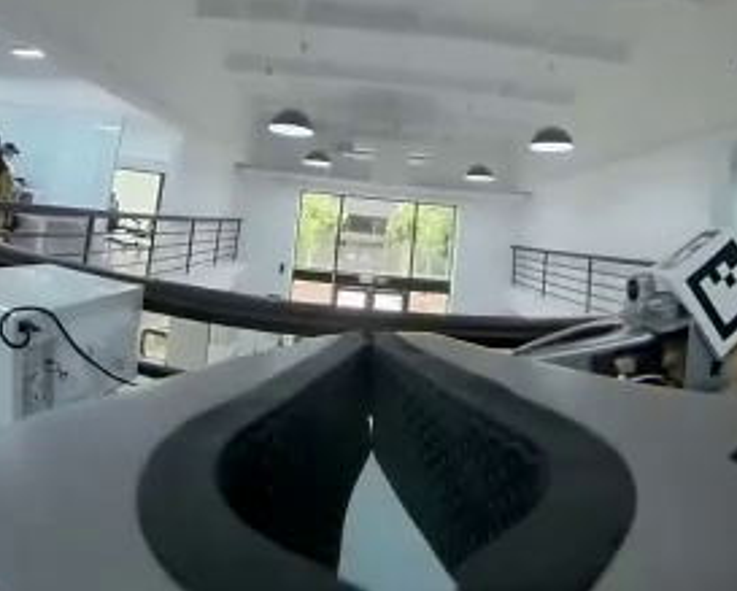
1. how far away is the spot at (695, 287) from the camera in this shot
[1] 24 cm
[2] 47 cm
[1] 24 cm
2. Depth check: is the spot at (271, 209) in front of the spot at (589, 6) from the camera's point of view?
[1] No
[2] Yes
[1] No
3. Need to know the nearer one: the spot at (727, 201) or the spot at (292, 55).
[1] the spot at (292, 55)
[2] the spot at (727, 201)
[2] the spot at (727, 201)
